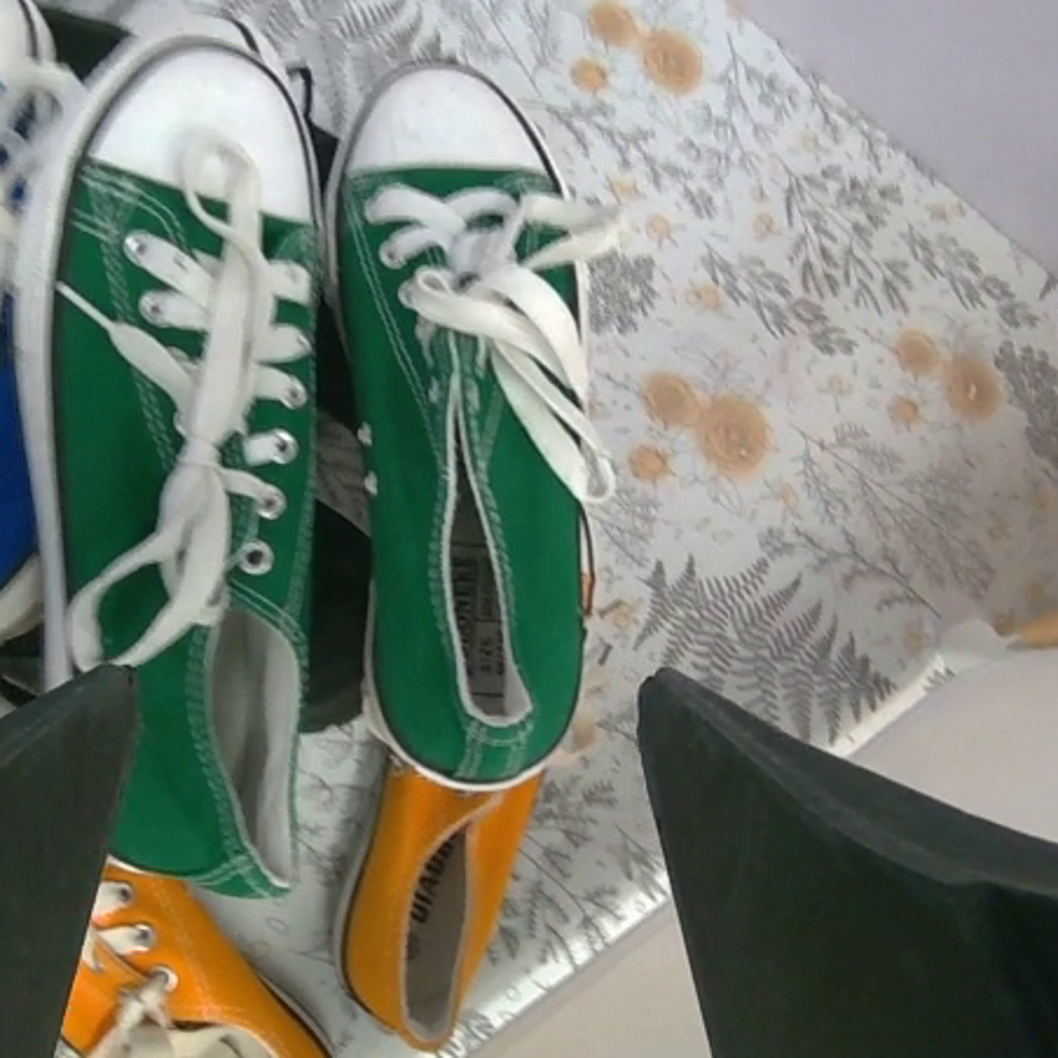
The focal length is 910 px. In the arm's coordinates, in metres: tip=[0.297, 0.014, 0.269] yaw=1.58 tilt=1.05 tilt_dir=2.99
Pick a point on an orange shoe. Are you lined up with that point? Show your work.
Orange shoe: at (429, 888)
Going straight down, the gripper lands at: (279, 700)
Error right in the image ≈ 0.083 m
Error up in the image ≈ -0.076 m
Image right, in the arm's axes = (cos(yaw), sin(yaw)) = (cos(1.58), sin(1.58)) = (-0.009, 1.000)
Image up, in the arm's axes = (-sin(yaw), cos(yaw)) = (-1.000, -0.009)
Move = error right × image right + error up × image up = 0.083 × (-0.009, 1.000) + (-0.076) × (-1.000, -0.009) = (0.075, 0.084) m
Goal = tip + move = (0.297, 0.014) + (0.075, 0.084) = (0.372, 0.098) m
Distance to move = √(0.075² + 0.084²) = 0.113 m
Lined up (within 0.02 m)? 0.113 ≥ 0.02, so no
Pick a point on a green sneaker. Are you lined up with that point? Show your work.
Green sneaker: at (459, 244)
Going straight down, the gripper lands at: (279, 700)
Error right in the image ≈ 0.052 m
Error up in the image ≈ 0.143 m
Image right, in the arm's axes = (cos(yaw), sin(yaw)) = (cos(1.58), sin(1.58)) = (-0.009, 1.000)
Image up, in the arm's axes = (-sin(yaw), cos(yaw)) = (-1.000, -0.009)
Move = error right × image right + error up × image up = 0.052 × (-0.009, 1.000) + 0.143 × (-1.000, -0.009) = (-0.143, 0.051) m
Goal = tip + move = (0.297, 0.014) + (-0.143, 0.051) = (0.154, 0.065) m
Distance to move = √((-0.143)² + 0.051²) = 0.152 m
Lined up (within 0.02 m)? 0.152 ≥ 0.02, so no
